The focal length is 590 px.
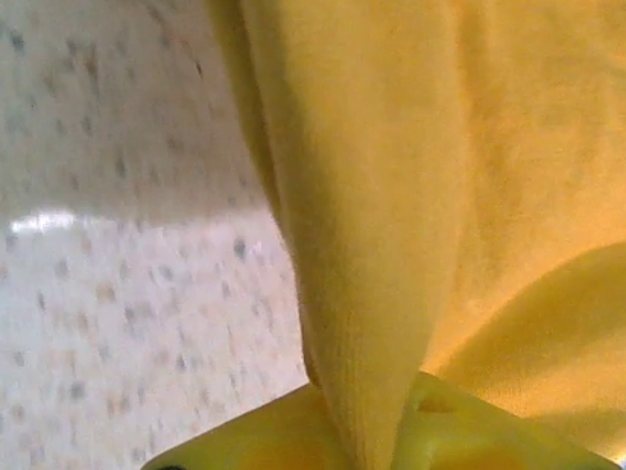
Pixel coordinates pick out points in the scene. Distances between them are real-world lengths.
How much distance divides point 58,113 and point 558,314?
13.1cm

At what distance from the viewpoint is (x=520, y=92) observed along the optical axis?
0.489ft

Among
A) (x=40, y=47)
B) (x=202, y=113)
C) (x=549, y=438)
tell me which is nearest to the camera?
(x=549, y=438)

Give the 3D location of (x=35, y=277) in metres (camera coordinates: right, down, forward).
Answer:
(-0.055, 0.008, 0.124)

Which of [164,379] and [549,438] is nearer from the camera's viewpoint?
[549,438]

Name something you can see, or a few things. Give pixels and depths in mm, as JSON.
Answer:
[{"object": "cloth", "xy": [494, 114], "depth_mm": 147}]

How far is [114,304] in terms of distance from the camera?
13.7cm

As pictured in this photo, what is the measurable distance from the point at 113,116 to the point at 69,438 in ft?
0.248

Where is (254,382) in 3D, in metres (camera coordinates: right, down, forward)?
(-0.016, 0.041, 0.170)

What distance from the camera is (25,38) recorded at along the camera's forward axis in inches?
4.16

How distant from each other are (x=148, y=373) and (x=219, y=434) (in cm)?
8.1

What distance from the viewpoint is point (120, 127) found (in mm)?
121

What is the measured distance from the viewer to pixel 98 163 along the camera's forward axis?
12.2 cm

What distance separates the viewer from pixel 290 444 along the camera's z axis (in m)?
0.073

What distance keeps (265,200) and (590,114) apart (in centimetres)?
9.3

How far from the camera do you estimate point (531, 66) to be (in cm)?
15.0

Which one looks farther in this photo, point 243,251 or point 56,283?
point 243,251

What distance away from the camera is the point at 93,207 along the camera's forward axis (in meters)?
0.125
